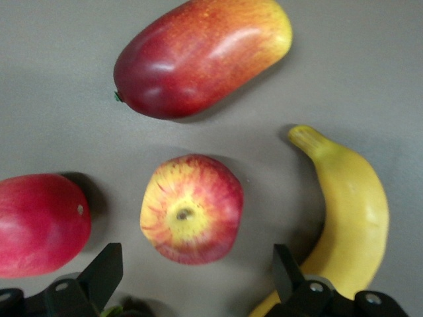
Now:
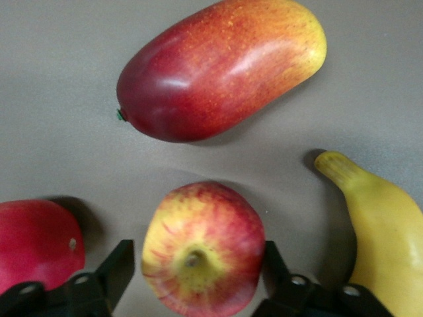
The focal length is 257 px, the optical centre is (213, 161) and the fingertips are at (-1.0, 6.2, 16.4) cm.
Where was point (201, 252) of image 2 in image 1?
[190, 208]
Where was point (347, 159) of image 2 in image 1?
[314, 131]
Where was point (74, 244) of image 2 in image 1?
[81, 210]
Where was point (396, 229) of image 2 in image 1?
[354, 188]
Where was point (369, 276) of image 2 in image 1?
[333, 229]
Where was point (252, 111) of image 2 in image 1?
[229, 90]
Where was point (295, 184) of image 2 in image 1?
[272, 155]
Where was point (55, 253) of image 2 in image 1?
[66, 215]
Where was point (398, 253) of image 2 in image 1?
[356, 209]
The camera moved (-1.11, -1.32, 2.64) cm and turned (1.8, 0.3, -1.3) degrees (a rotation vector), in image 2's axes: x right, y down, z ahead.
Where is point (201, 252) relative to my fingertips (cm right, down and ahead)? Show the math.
Match in image 1: (190, 208)
Lens distortion: small
With the camera's turn undone = (190, 208) rotated by (-1.8, -0.3, 1.3) degrees = (187, 216)
Disparity in y = 216 − 252 = -36 px
Pixels from centre = 216 − 161 = 55 px
Depth = (focal length × move down − pixels from centre × move ahead) ÷ disparity = (257 × (-1.32) − 55 × 2.64) ÷ (-36) = (-339.24 − 145.2) ÷ (-36) = -484.44 ÷ (-36) = 13.5 cm
Right of the camera = (x − centre x) × depth ÷ focal length = (201 − 213) × 13.5 ÷ 257 = -0.6 cm
Down from the camera = (y − centre y) × depth ÷ focal length = (252 − 161) × 13.5 ÷ 257 = 4.8 cm
From the fingertips = (right, down, depth) − fingertips = (-0.6, 4.8, 13.5) − (-1.0, 6.2, 16.4) = (0.4, -1.4, -2.9) cm
Between the fingers? maybe
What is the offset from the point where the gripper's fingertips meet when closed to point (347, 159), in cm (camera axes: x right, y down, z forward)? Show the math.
Match in image 1: (314, 131)
Lens distortion: small
With the camera's turn undone = (314, 131) rotated by (-1.8, -0.3, 1.3) degrees = (313, 141)
Disparity in x = 313 − 347 = -34 px
Pixels from centre = 313 − 213 = 100 px
Depth = (focal length × move right − pixels from centre × move ahead) ÷ disparity = (257 × (-1.11) − 100 × 2.64) ÷ (-34) = (-285.27 − 264) ÷ (-34) = -549.27 ÷ (-34) = 16.2 cm
Right of the camera = (x − centre x) × depth ÷ focal length = (347 − 213) × 16.2 ÷ 257 = 8.4 cm
Down from the camera = (y − centre y) × depth ÷ focal length = (159 − 161) × 16.2 ÷ 257 = -0.1 cm
From the fingertips = (right, down, depth) − fingertips = (8.4, -0.1, 16.2) − (-1.0, 6.2, 16.4) = (9.4, -6.3, -0.2) cm
Between the fingers? no
